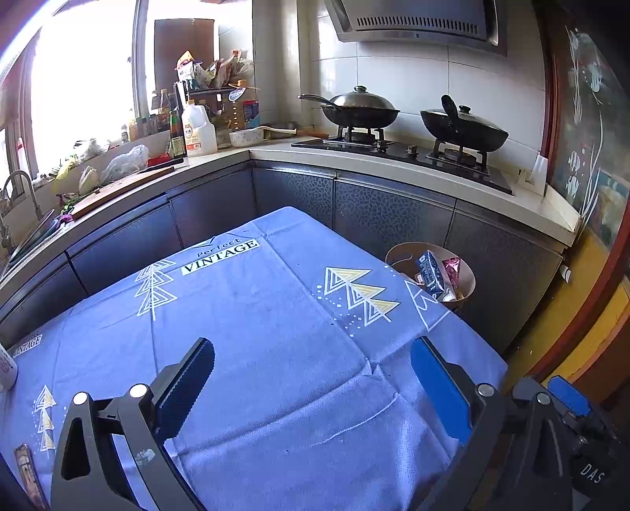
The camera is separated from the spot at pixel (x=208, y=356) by ten centimetres.
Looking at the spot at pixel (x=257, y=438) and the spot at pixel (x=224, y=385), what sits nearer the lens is the spot at pixel (x=257, y=438).
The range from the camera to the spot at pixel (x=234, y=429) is twenty-two centimetres.
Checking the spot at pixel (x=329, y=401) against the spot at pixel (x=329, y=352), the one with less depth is the spot at pixel (x=329, y=401).
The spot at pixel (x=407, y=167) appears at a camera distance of fifty-seven centimetres.
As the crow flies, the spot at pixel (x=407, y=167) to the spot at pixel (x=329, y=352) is fifty-three centimetres.
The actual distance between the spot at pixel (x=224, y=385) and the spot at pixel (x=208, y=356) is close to twenty centimetres.
